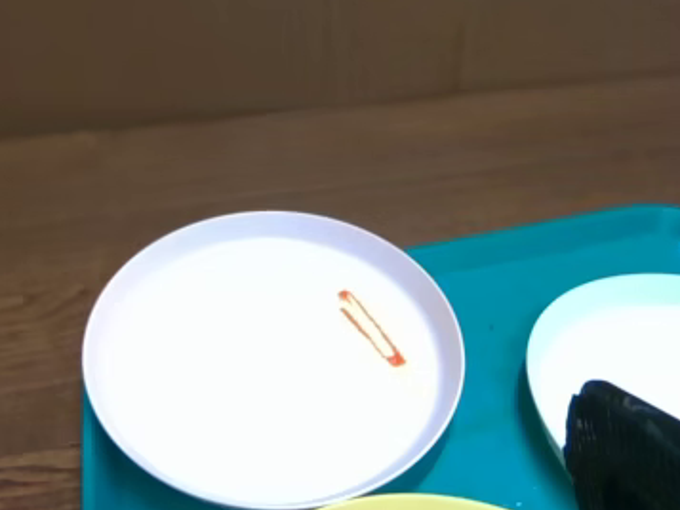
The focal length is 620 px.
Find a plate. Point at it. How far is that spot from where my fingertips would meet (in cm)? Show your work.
Where the fingertips would meet: pixel (263, 410), depth ≈ 9.5 cm
Plate: pixel (273, 360), depth ≈ 32.3 cm
Ahead = object depth - fingertip depth = 32.3 - 9.5 = 22.8 cm
Right of the fingertips ≈ 0.3 cm
Down from the fingertips ≈ 5.4 cm
Straight-line distance = √(ahead² + right² + down²) = √(22.8² + 0.3² + 5.4²) = 23.4 cm
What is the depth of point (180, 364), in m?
0.317
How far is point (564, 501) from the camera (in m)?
0.256
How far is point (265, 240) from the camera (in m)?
0.377
